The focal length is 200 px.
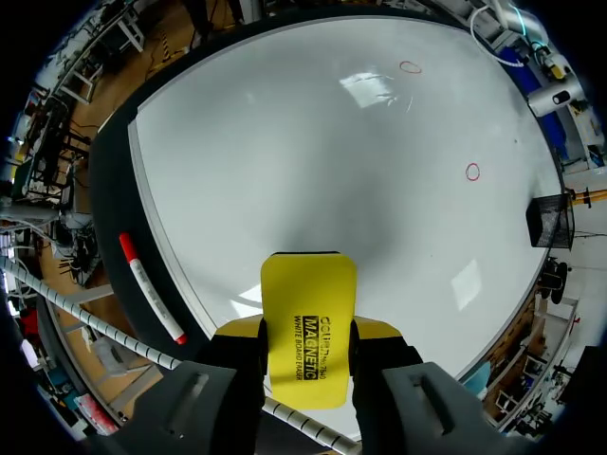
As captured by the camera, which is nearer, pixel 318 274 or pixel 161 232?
pixel 318 274

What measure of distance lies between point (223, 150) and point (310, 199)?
3.89 inches

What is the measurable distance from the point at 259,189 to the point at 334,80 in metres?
0.151

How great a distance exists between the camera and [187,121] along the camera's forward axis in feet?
0.557

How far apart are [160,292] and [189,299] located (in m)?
0.044

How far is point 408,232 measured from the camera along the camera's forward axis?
17.4 centimetres

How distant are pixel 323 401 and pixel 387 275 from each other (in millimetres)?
123

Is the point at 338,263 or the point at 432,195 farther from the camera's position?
the point at 432,195

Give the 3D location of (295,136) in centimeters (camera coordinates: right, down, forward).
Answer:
(-1.2, -9.0, 17.3)

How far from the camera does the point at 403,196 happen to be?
17.5cm

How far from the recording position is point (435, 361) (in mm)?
172

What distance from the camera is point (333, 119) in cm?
17.4

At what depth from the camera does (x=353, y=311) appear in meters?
0.091

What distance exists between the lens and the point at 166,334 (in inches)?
6.64

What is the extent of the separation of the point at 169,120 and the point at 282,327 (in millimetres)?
250

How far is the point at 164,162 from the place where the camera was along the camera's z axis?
16.8 centimetres

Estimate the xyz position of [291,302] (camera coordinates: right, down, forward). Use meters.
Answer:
(-0.008, 0.033, 0.090)

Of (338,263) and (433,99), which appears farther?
(433,99)

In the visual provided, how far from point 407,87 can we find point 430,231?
18.0 cm

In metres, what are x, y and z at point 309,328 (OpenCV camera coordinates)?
(0.001, 0.046, 0.089)

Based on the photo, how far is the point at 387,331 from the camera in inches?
3.11
